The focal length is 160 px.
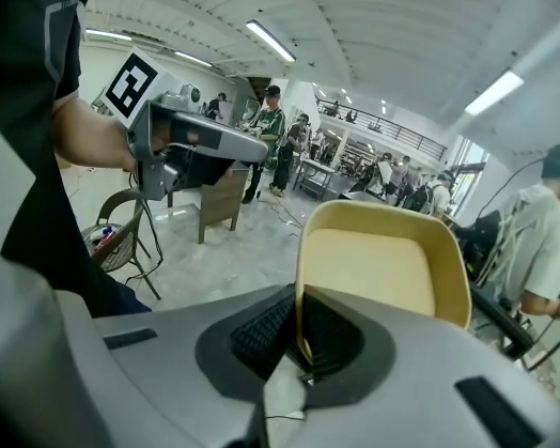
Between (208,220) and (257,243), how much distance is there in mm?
567

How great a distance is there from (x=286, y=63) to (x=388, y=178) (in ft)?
11.446

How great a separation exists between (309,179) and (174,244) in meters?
3.016

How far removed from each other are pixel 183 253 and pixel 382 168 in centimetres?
283.6

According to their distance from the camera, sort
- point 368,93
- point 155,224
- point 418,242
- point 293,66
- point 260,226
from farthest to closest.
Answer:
point 293,66 > point 368,93 > point 260,226 > point 155,224 > point 418,242

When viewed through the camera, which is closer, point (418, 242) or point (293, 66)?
point (418, 242)

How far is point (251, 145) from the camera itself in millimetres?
180

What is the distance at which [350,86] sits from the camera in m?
2.455

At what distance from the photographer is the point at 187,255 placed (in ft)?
4.411

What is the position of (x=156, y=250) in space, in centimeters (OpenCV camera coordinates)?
(-107.2, 24.5, 125.2)

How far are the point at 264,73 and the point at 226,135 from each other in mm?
5116

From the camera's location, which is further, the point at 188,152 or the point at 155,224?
the point at 155,224

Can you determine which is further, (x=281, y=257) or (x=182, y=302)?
(x=281, y=257)

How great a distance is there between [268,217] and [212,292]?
4.402ft

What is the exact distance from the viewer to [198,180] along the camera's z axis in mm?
221

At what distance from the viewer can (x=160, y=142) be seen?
0.163 metres

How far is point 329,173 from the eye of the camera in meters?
3.192

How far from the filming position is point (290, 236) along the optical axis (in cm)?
203.7

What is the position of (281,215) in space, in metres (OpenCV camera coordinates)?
(0.023, -0.129, 2.453)

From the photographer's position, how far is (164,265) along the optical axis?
1.171m

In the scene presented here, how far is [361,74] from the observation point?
2.042 m

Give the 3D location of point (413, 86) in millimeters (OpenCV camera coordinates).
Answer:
(2144, -2271, 1557)

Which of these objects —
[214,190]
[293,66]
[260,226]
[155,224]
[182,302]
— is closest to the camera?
[182,302]
